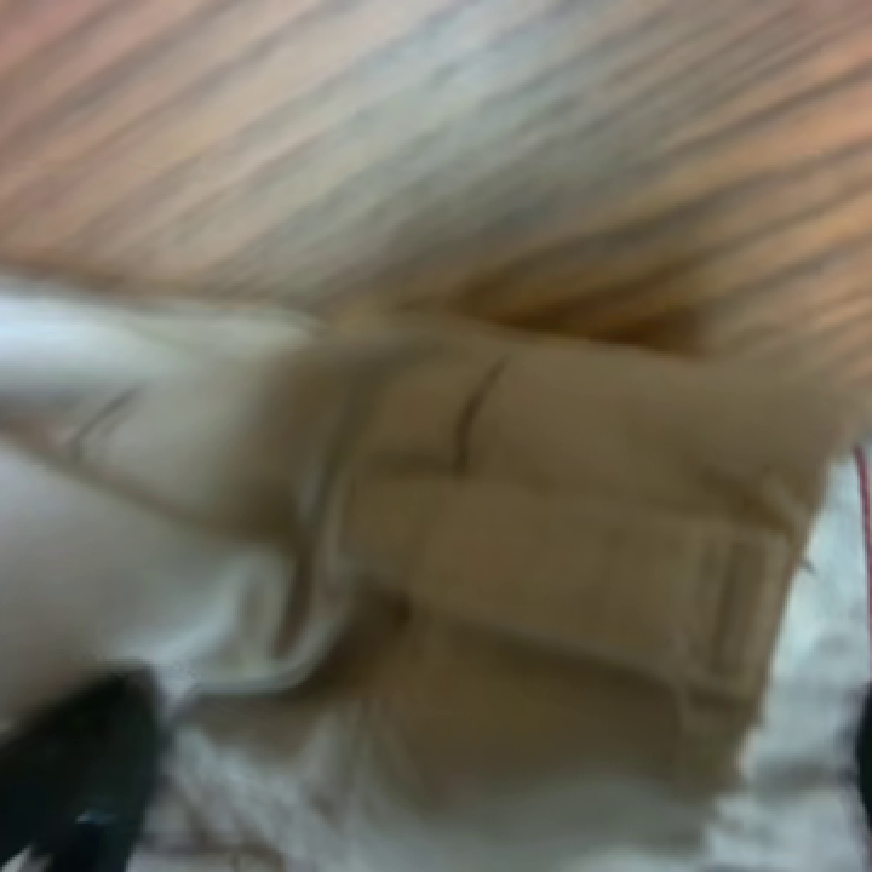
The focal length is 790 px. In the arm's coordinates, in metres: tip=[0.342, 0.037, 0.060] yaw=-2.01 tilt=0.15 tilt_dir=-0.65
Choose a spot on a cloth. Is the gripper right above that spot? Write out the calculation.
Cloth: at (502, 570)
Where the gripper would land: (496, 570)
Error right in the image ≈ 0.000 m
Error up in the image ≈ -0.001 m
Image right, in the arm's axes = (cos(yaw), sin(yaw)) = (cos(-2.01), sin(-2.01)) = (-0.425, -0.905)
Image up, in the arm's axes = (-sin(yaw), cos(yaw)) = (0.905, -0.425)
Move = error right × image right + error up × image up = 0.000 × (-0.425, -0.905) + (-0.001) × (0.905, -0.425) = (-0.001, 0.000) m
New position = tip + move = (0.342, 0.037) + (-0.001, 0.000) = (0.341, 0.037) m
Length of the move = √((-0.001)² + 0.000²) = 0.001 m
Lined up (within 0.02 m)? 0.001 < 0.02, so yes
